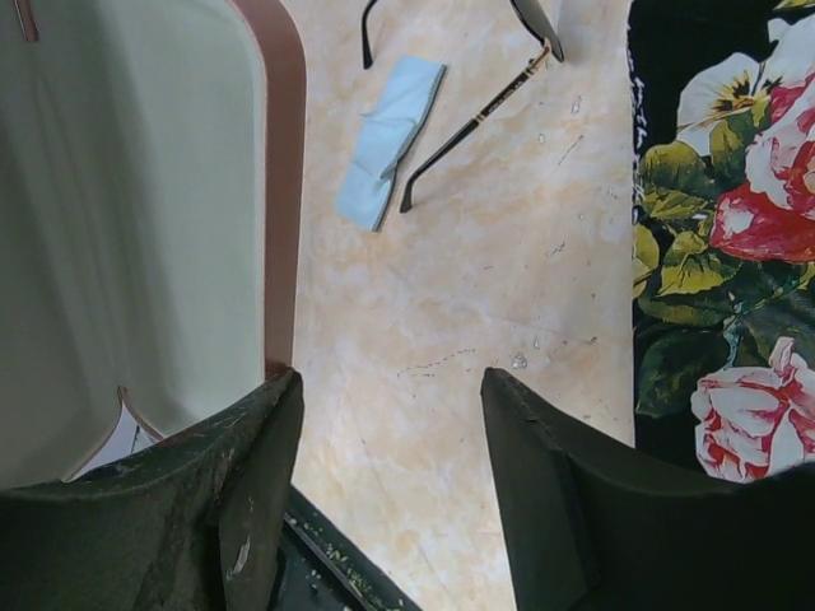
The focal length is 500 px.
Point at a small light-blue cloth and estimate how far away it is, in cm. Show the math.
Location: (389, 130)
Endpoints: (349, 219), (420, 59)
Span in the image = sqrt((420 - 349)**2 + (219 - 59)**2) = 175 px
True span ~ 13.3 cm
Distance = focal length * true span / span in the image = 500 * 13.3 / 175 = 38.0 cm
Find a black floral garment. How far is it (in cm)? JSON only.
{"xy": [722, 69], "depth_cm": 19.7}
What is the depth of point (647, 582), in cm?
5.8
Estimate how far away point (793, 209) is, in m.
0.177
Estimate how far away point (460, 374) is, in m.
0.307
